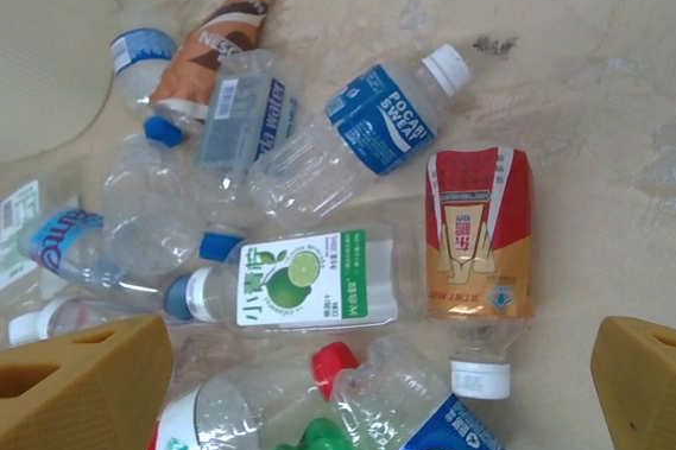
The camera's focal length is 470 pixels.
Operator: Is the claw hovering to the left of the red-and-orange bottle at pixel <478, 230>?
Robot: Yes
Operator: If the Pocari Sweat bottle at pixel <380, 119> marks the destination, how far should the lime-label bottle at pixel <297, 279> travel left/right, up/down and forward/back as the camera sees it? Round it.
Robot: 5 cm right, then 10 cm up, then 1 cm back
